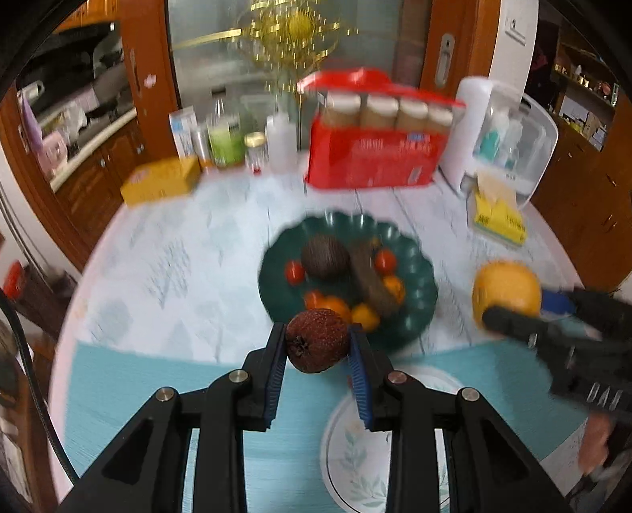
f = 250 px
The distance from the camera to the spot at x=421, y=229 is 16 inches.
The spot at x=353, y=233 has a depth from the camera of 15 inches.
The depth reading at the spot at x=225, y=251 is 14 inches.
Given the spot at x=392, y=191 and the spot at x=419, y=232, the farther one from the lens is the spot at x=392, y=191.
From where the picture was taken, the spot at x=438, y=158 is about 17 inches away.
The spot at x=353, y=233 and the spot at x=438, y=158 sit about 10 inches from each other.
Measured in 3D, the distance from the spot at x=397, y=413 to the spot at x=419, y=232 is 16 inches.
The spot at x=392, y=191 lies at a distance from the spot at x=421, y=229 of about 5 inches.
